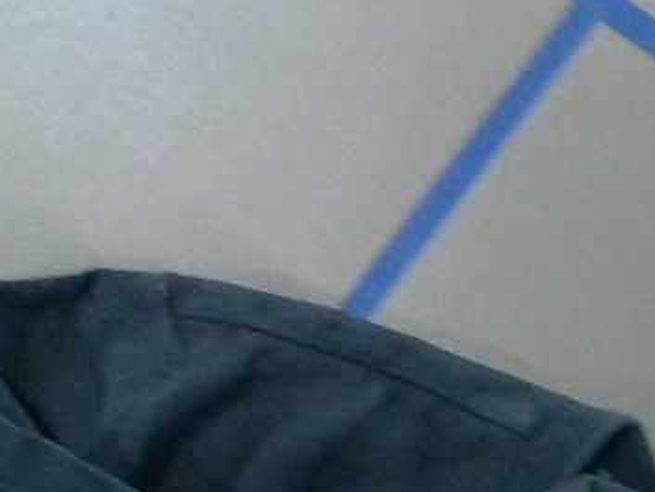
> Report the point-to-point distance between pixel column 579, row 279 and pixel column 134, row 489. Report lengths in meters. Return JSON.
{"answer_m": 0.153}
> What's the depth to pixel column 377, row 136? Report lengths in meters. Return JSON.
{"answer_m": 0.284}
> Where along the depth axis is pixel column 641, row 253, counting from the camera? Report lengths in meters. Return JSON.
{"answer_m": 0.278}
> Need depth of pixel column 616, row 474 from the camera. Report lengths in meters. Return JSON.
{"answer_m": 0.256}
